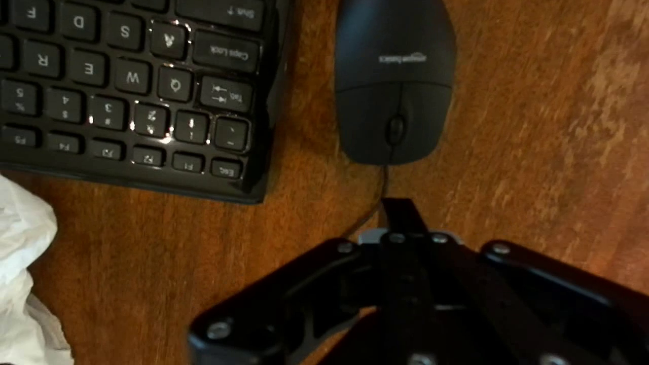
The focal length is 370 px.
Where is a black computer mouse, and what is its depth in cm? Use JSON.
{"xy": [395, 34], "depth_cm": 17.2}
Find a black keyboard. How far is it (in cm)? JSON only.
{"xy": [143, 80], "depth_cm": 17.3}
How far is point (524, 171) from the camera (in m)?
0.23
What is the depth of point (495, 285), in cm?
9.6
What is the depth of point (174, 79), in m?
0.17
